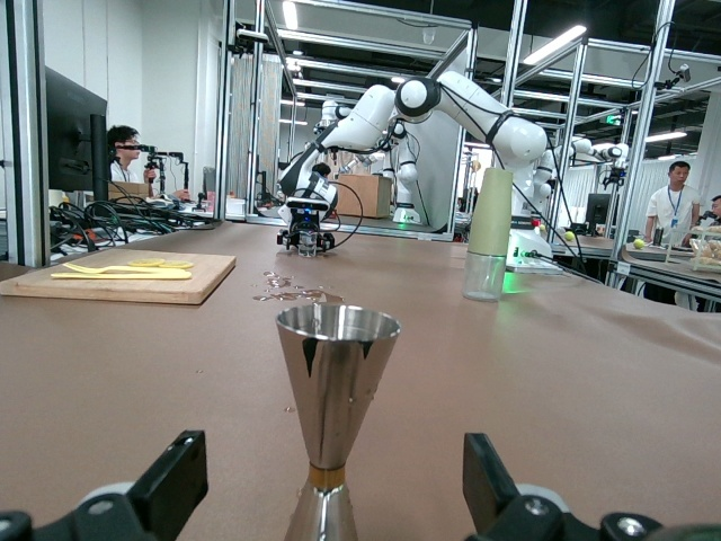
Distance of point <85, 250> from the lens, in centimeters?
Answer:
90.3 centimeters
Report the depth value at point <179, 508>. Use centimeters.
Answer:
12.8 centimeters
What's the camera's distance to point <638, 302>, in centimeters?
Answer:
90.4 centimeters
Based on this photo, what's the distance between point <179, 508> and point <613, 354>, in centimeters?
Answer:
55.7 centimeters
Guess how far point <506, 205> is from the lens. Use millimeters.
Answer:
766 millimeters
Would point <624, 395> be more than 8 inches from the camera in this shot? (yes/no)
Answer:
yes
